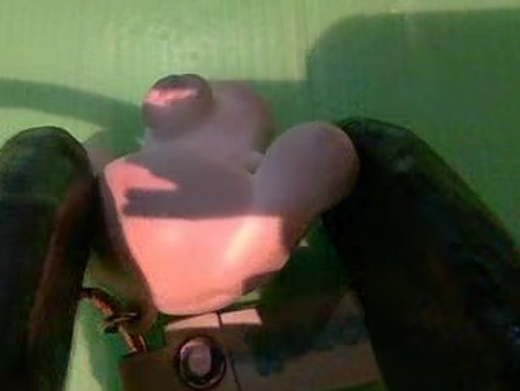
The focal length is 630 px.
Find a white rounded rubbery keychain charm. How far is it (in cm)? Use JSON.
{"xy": [214, 203], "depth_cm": 8.9}
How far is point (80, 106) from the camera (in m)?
0.121
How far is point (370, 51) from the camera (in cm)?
11.5
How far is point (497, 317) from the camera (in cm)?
6.2
